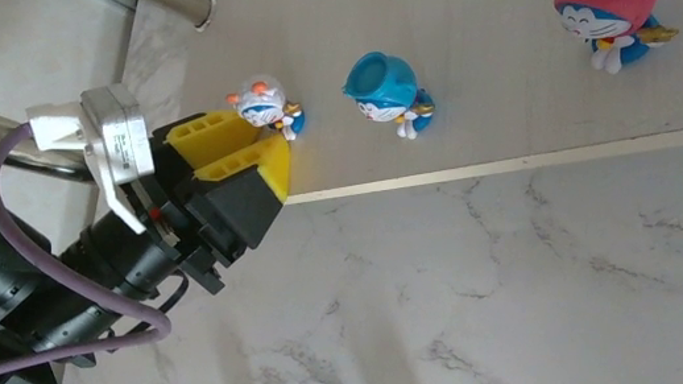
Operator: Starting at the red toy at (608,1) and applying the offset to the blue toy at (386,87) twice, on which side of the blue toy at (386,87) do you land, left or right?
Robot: left
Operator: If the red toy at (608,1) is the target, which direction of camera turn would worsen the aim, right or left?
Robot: left
